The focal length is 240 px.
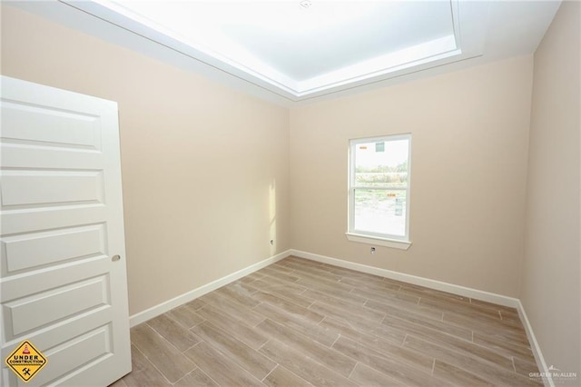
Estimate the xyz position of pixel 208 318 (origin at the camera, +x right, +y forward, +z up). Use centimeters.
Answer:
(-89, 259, -135)

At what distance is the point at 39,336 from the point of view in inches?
58.0

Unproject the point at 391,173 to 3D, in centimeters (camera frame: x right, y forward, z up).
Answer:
(150, 355, 30)

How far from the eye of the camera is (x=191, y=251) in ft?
9.78

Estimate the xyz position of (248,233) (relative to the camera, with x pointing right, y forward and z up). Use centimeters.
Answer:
(-66, 375, -62)

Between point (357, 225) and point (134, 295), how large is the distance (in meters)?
3.13

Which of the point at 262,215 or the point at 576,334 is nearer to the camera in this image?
the point at 576,334

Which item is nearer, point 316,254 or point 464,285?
point 464,285

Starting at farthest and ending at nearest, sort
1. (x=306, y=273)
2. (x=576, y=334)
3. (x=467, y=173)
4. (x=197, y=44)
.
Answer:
(x=306, y=273) → (x=467, y=173) → (x=197, y=44) → (x=576, y=334)

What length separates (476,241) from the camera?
9.55 ft

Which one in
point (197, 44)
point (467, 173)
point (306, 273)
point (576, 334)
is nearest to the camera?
point (576, 334)

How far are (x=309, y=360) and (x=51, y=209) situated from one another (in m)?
2.16

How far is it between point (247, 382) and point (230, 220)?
79.9 inches

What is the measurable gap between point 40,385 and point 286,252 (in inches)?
134

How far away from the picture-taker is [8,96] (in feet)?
4.45

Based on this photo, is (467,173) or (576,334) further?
(467,173)

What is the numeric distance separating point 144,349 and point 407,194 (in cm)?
348

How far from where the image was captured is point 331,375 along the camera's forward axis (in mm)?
1825

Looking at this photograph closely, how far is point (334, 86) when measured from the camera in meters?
3.47

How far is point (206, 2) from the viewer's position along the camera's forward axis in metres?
2.12

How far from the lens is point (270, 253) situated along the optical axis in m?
4.19

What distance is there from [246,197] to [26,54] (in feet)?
8.38

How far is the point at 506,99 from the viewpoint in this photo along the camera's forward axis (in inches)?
105
